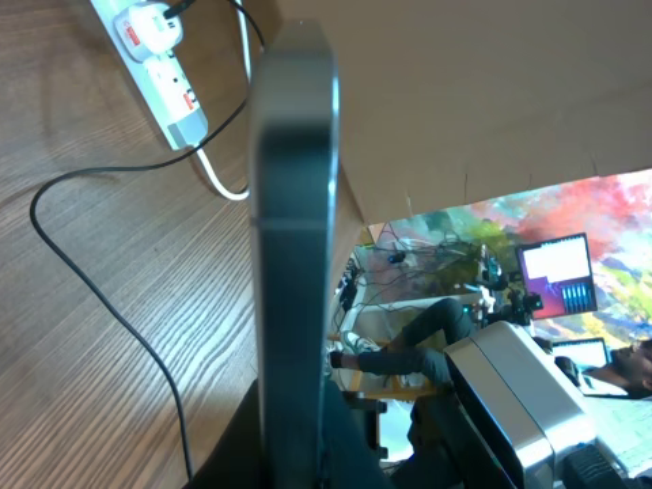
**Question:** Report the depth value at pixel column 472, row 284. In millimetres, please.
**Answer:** Roughly 2176 mm.

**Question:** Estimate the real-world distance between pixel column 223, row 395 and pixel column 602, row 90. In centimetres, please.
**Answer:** Roughly 71.3 cm.

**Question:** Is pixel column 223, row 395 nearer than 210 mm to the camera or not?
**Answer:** No.

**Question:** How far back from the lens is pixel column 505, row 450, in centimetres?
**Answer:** Roughly 13.9 cm.

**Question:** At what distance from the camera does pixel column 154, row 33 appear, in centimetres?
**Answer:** Roughly 42.6 cm.

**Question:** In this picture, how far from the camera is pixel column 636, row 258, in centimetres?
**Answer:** Roughly 224.4 cm.

